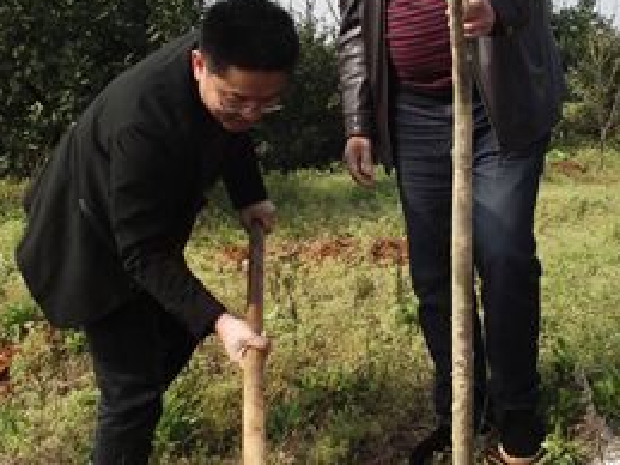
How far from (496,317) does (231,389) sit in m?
1.41

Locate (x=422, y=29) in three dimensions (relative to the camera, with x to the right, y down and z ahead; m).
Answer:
(0.31, -0.56, 2.50)

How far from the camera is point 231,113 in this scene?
2359mm

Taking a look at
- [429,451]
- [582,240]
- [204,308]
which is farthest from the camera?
[582,240]

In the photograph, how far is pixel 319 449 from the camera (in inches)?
119

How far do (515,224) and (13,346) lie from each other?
2930mm

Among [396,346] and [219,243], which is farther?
[219,243]

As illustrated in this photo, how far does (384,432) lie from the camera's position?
126 inches

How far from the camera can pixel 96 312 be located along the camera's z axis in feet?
8.58

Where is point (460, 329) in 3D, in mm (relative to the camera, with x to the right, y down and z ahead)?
(346, 222, 2082)

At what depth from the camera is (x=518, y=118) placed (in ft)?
7.69

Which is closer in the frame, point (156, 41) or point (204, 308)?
point (204, 308)

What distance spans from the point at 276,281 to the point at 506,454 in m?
2.64

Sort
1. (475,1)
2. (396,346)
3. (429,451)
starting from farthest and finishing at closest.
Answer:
(396,346)
(429,451)
(475,1)

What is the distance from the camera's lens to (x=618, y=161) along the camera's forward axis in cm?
1254

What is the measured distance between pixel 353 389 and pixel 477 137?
137cm

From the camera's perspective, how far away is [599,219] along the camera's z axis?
7375 millimetres

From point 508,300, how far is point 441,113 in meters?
0.56

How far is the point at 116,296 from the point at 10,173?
6.26 metres

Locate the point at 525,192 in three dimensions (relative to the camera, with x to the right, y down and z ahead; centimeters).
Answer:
(58, -11, 243)

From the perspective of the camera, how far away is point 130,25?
8197 millimetres

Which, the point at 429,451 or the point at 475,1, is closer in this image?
the point at 475,1

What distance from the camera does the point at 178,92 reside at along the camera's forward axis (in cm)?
245
